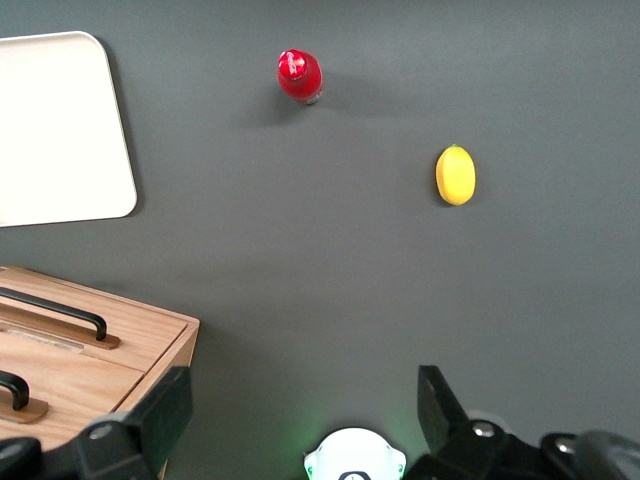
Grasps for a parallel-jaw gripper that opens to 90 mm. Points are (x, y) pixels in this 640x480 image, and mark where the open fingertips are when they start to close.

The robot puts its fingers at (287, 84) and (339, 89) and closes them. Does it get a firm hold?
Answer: No

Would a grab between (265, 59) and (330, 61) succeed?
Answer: Yes

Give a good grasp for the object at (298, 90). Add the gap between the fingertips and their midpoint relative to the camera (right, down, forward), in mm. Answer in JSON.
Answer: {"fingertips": [[271, 73], [323, 78]], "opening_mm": 63, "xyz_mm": [-32, -199, 464]}

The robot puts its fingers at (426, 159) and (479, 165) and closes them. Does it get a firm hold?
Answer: Yes

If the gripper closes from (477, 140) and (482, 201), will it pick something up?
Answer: No

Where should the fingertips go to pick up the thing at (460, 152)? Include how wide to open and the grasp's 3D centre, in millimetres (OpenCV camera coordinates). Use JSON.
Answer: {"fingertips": [[448, 144], [451, 206]], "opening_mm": 90, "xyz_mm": [184, -95, 564]}

